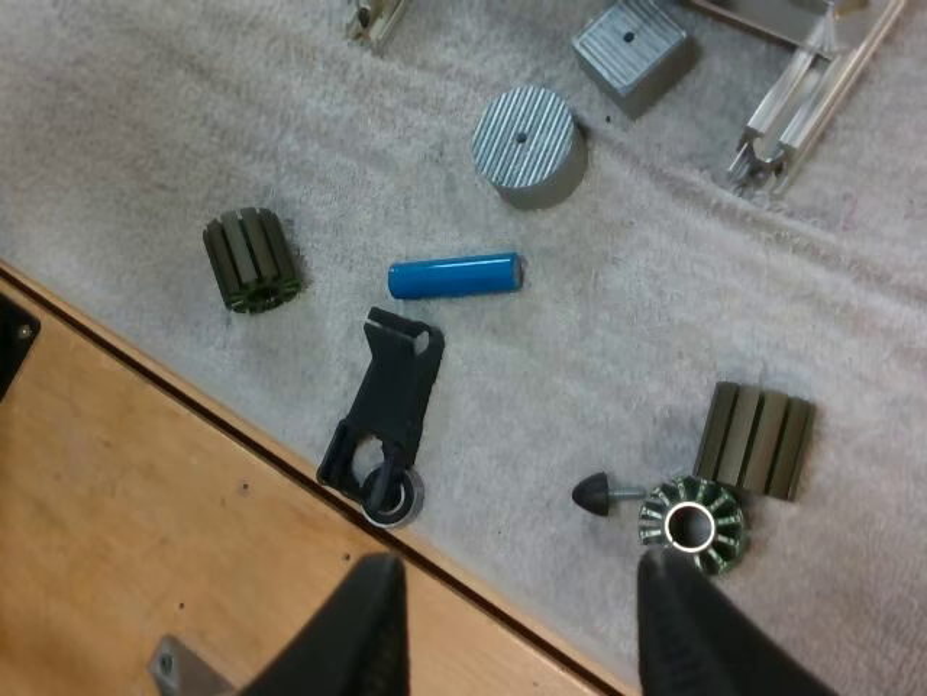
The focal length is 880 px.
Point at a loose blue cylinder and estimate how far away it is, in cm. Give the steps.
Location: (452, 277)
Edge pixels: (387, 282), (522, 271)
Size in the image = sqrt((522 - 387)^2 + (282 - 271)^2) = 135 px
Actual size ≈ 6.7 cm
Distance from the camera = focal length * actual size / size in the image = 880 * 6.7 / 135 = 43.7 cm
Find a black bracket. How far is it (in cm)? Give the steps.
Location: (388, 413)
Edge pixels: (362, 510), (422, 322)
Size in the image = sqrt((422 - 362)^2 + (510 - 322)^2) = 197 px
Actual size ≈ 9.4 cm
Distance from the camera = focal length * actual size / size in the image = 880 * 9.4 / 197 = 42.0 cm
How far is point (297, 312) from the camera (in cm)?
46.5
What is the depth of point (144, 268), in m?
0.50
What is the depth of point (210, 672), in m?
0.44
